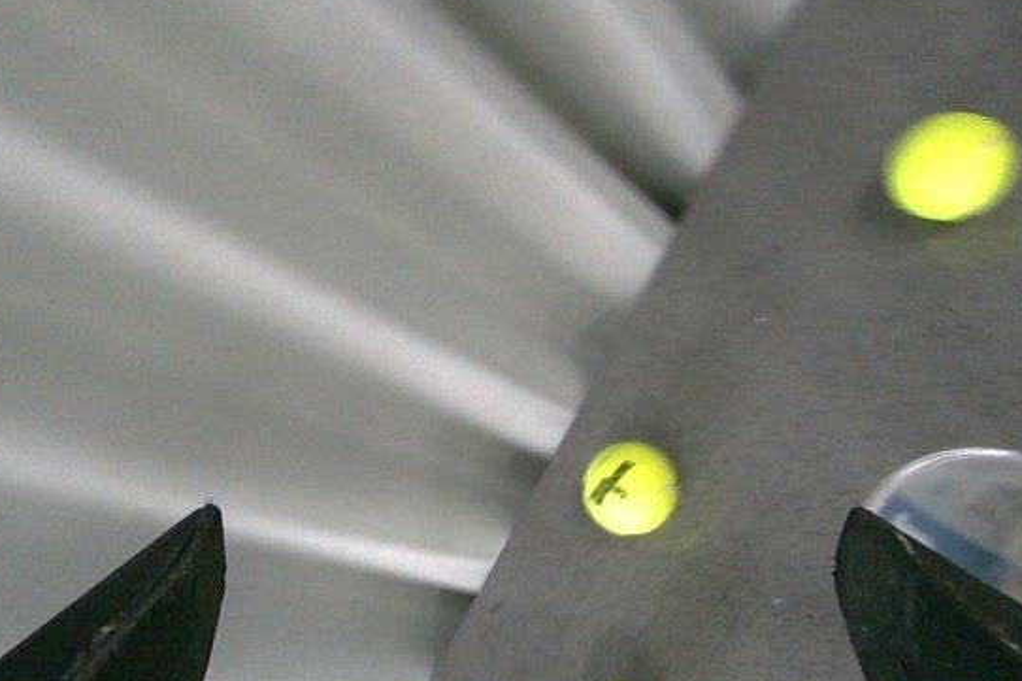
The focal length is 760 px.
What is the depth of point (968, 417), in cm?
45.7
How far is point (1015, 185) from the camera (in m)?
0.485
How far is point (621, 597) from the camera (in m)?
0.572
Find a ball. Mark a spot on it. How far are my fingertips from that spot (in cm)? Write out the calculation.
Where the fingertips would meet: pixel (519, 540), depth ~ 10.2 cm
Ball: pixel (955, 163), depth ~ 46.9 cm
Ahead = object depth - fingertip depth = 46.9 - 10.2 = 36.7 cm
Right of the fingertips ~ 30.6 cm
Down from the fingertips ~ -15.9 cm
Straight-line distance = sqrt(ahead**2 + right**2 + down**2) = sqrt(36.7**2 + 30.6**2 + (-15.9)**2) = 50.4 cm
